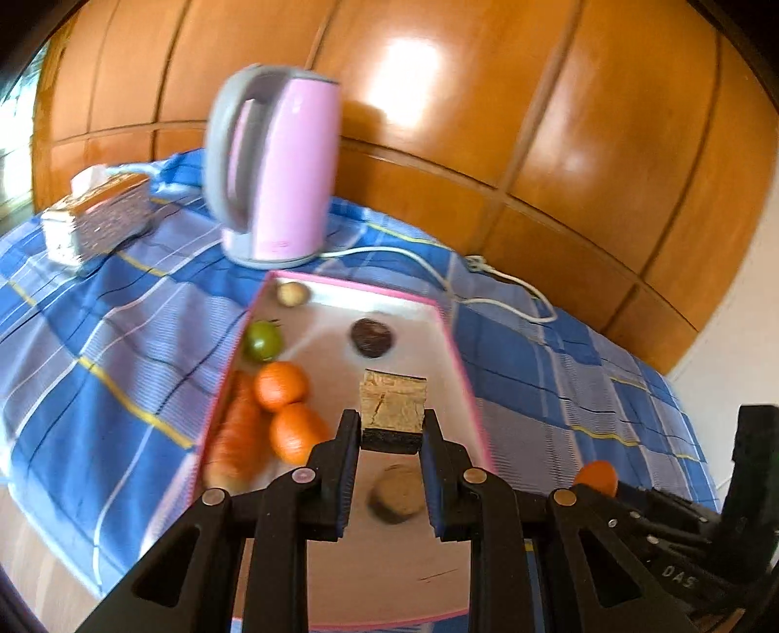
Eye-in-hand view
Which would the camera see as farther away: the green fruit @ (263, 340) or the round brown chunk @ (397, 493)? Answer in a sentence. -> Between the round brown chunk @ (397, 493) and the green fruit @ (263, 340), the one that lies farther from the camera is the green fruit.
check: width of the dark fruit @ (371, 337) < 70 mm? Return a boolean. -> True
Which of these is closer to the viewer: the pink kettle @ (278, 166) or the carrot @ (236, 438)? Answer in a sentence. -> Between the pink kettle @ (278, 166) and the carrot @ (236, 438), the one closer to the camera is the carrot.
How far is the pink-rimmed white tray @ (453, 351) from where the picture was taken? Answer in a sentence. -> Along the camera's viewing axis, the pink-rimmed white tray @ (453, 351) is 277 mm out.
